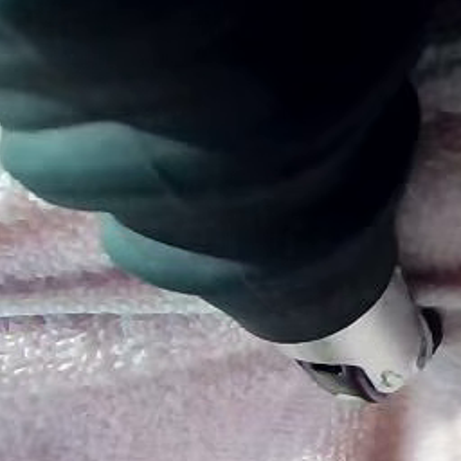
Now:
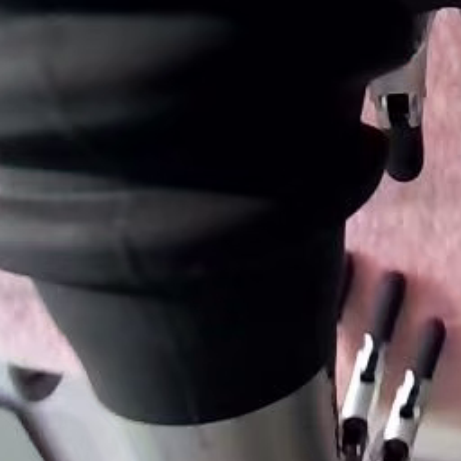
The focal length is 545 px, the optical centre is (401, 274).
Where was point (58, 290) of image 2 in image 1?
on the gripper
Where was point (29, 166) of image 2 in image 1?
on the gripper
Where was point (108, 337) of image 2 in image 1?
on the gripper
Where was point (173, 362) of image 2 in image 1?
on the gripper
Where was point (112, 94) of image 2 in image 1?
on the gripper
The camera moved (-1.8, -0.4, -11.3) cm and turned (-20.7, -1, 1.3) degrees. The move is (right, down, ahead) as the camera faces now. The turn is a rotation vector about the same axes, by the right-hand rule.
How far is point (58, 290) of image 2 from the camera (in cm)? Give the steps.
Match in image 1: it moves with the camera, so can't triangulate
Depth ~ 5.8 cm
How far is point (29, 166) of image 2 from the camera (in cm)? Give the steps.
Match in image 1: it moves with the camera, so can't triangulate
Depth ~ 5.2 cm
